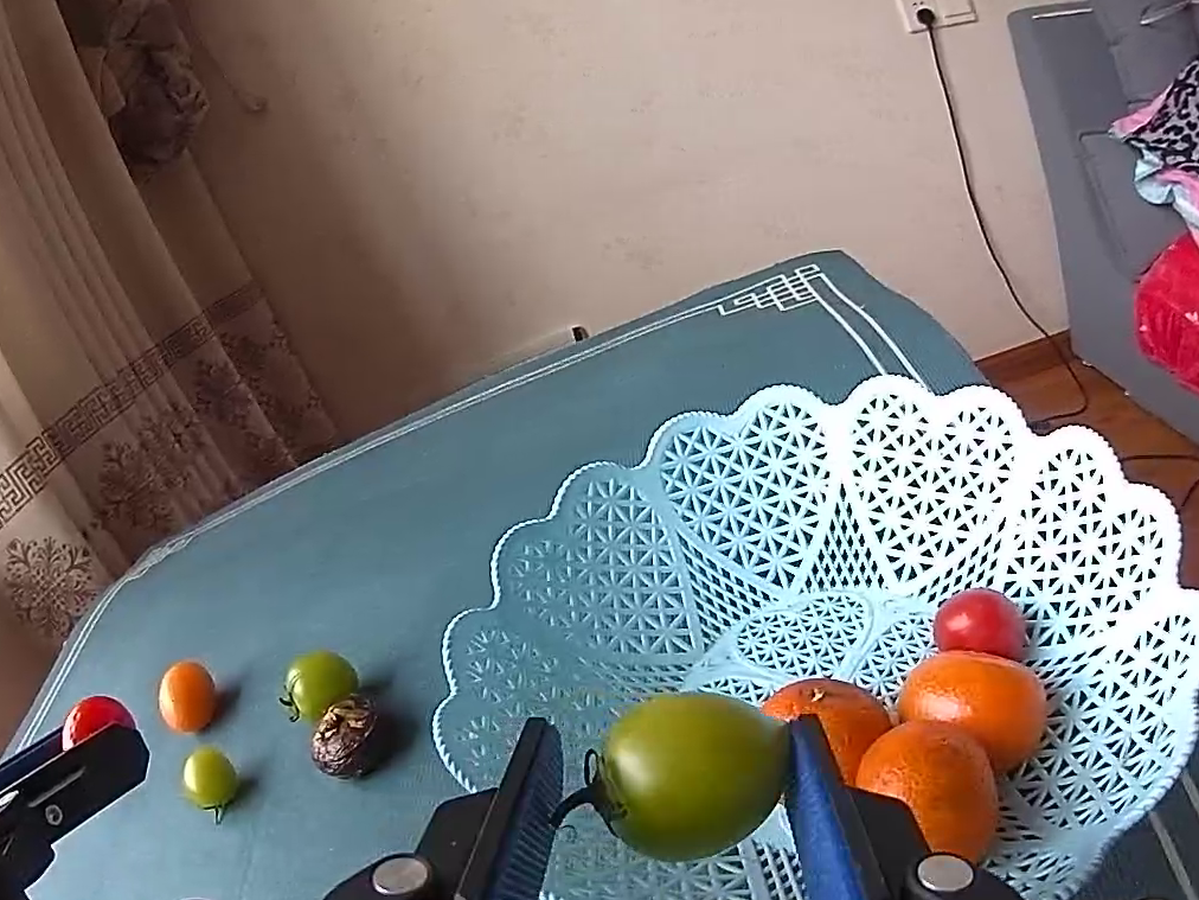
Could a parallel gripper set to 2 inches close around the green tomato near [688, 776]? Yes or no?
yes
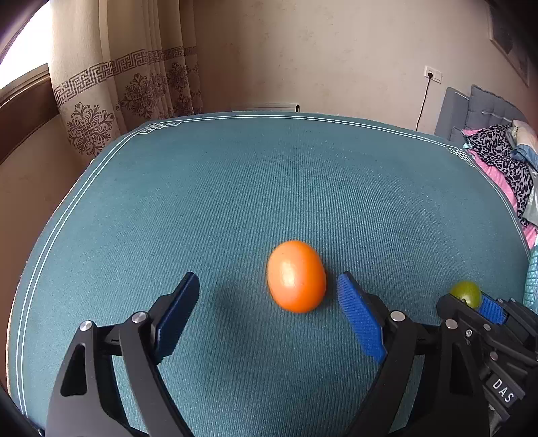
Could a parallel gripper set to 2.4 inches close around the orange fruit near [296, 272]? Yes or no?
yes
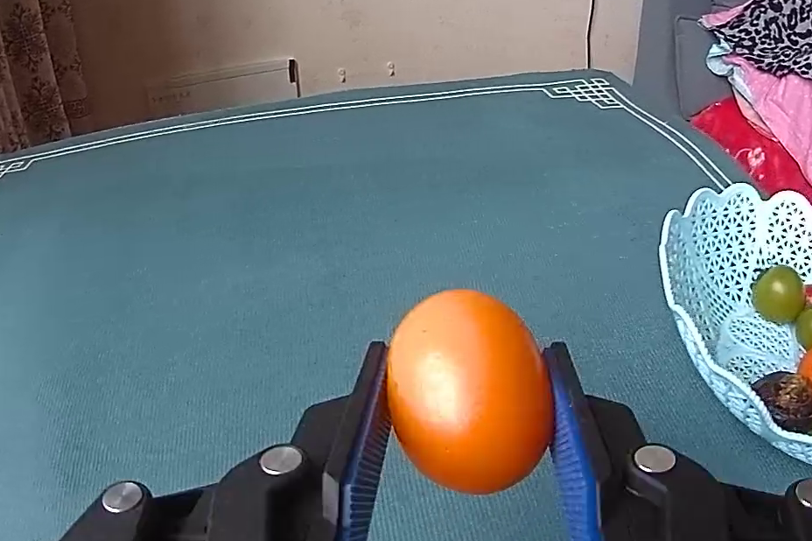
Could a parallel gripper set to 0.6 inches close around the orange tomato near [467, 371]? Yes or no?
no
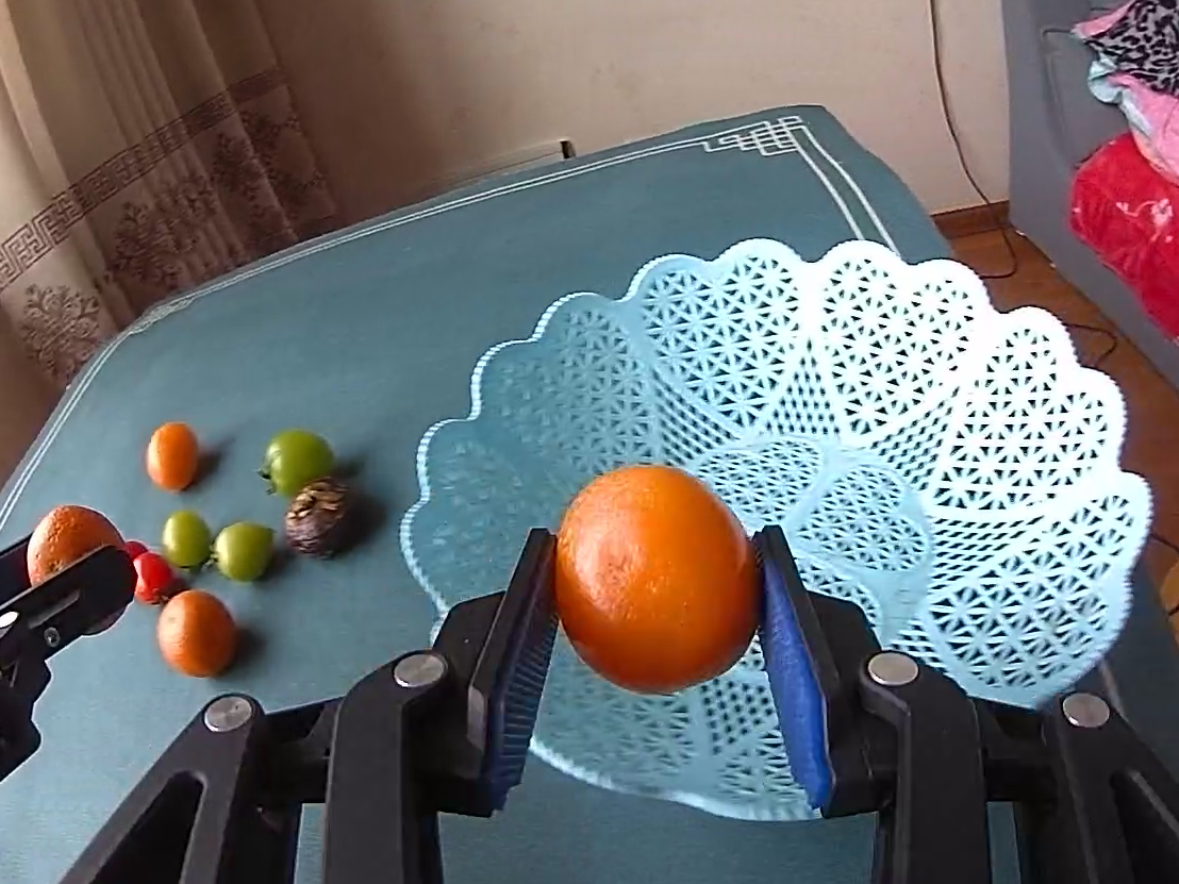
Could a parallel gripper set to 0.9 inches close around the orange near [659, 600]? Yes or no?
no
